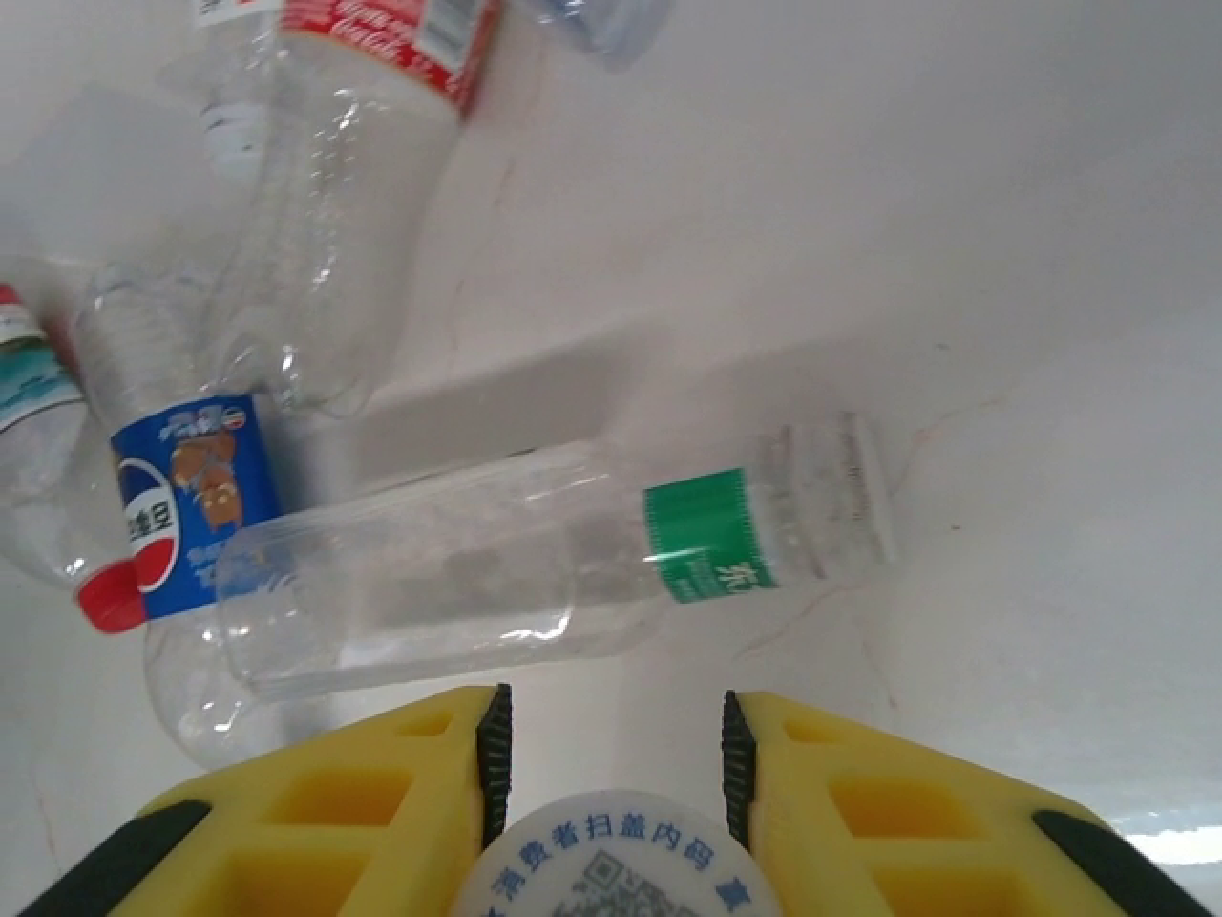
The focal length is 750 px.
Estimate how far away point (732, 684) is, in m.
0.233
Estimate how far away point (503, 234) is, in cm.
26.7
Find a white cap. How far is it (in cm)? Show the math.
Pixel: (615, 870)
Endpoints: (484, 854), (749, 854)
Apparent size = 749 − 484 = 265 px
Real size ≈ 2.6 cm
Distance from the camera = focal length × real size ÷ apparent size = 750 × 2.6 ÷ 265 = 7.4 cm
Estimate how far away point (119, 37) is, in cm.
36.4
